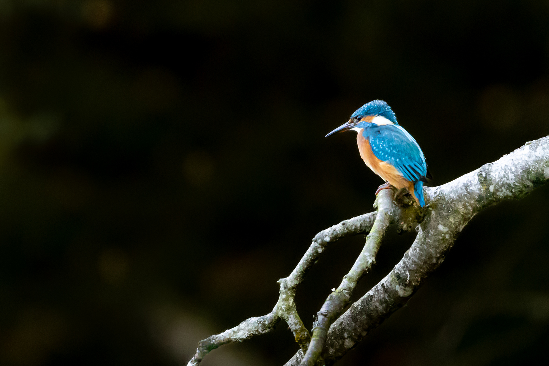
Q: Give me the range from the camera to the kingfisher near (388, 148).
A: Approximately 71.1cm.
Q: Give me the range from the camera to the spot at pixel (526, 167).
A: Approximately 66.8cm.
Q: Give me the range from the camera to the spot at pixel (379, 137).
A: Approximately 72.7cm.
Q: Give me the range from the camera to the spot at pixel (501, 185).
A: Approximately 68.5cm.
Q: Give me the range from the camera to the spot at pixel (474, 184).
A: Approximately 70.0cm.
Q: Let me check the distance from the kingfisher near (388, 148) to the spot at pixel (379, 137).
A: Approximately 2.2cm.
